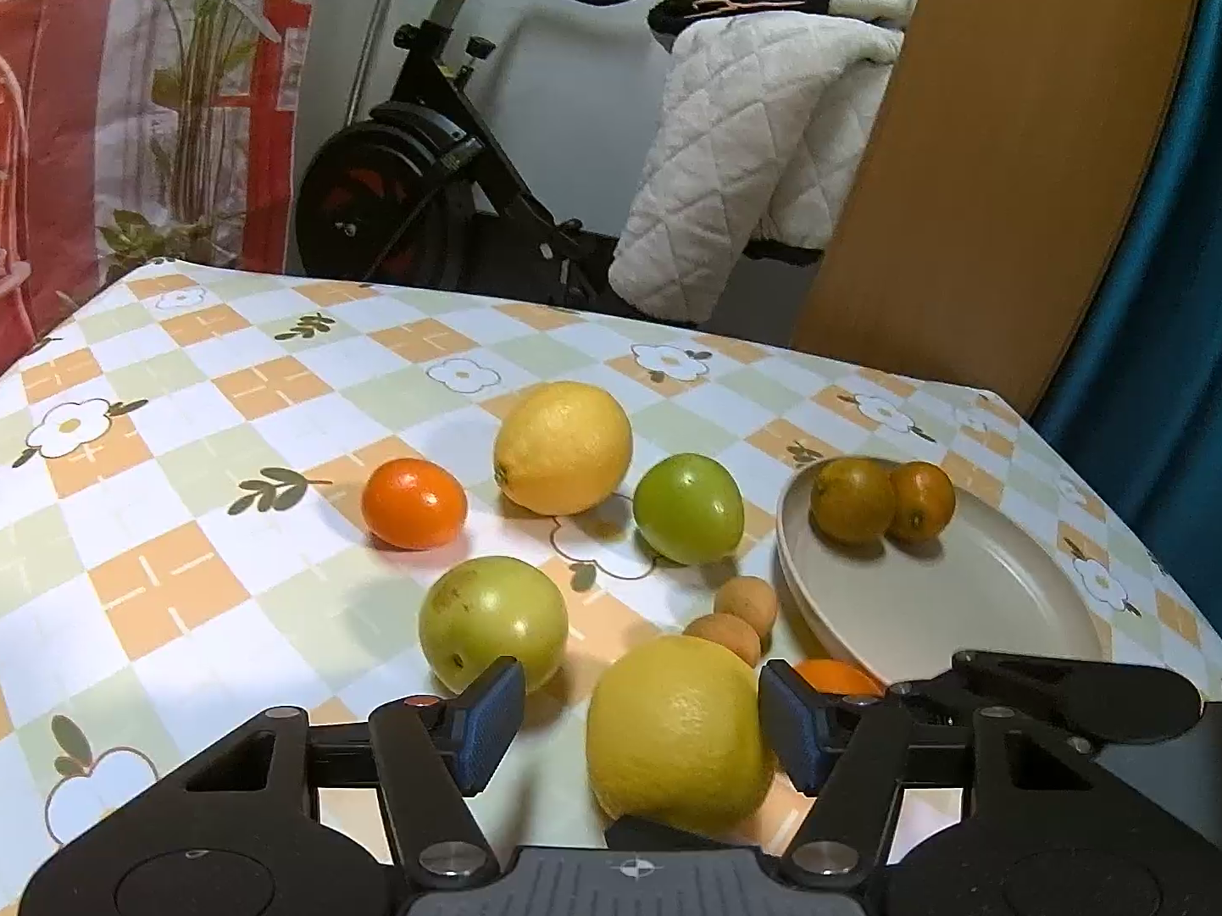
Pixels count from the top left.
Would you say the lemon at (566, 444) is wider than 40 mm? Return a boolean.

true

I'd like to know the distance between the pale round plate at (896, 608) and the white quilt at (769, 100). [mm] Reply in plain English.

Going straight from the pale round plate at (896, 608) to the white quilt at (769, 100) covers 687 mm.

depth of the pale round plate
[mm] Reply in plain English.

The scene depth at the pale round plate is 286 mm.

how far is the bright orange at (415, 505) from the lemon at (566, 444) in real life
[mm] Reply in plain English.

The straight-line distance between the lemon at (566, 444) and the bright orange at (415, 505) is 64 mm.

